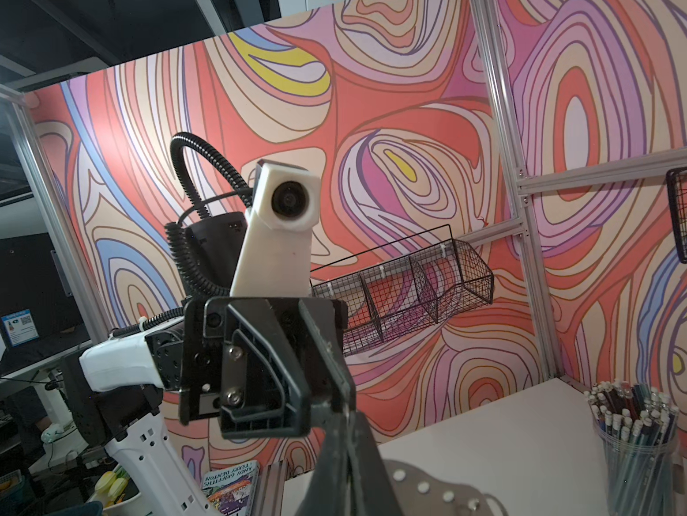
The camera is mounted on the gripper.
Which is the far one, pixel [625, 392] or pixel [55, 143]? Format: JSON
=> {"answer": "pixel [55, 143]"}
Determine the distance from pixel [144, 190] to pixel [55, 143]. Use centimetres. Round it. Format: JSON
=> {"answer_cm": 20}
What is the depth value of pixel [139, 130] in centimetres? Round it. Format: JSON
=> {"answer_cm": 65}
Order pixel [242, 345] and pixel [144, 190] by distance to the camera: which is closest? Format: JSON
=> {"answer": "pixel [242, 345]"}
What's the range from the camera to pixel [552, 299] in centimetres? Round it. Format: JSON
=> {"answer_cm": 74}
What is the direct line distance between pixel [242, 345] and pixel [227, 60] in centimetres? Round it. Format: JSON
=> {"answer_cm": 69}
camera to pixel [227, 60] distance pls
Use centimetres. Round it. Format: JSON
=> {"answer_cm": 65}
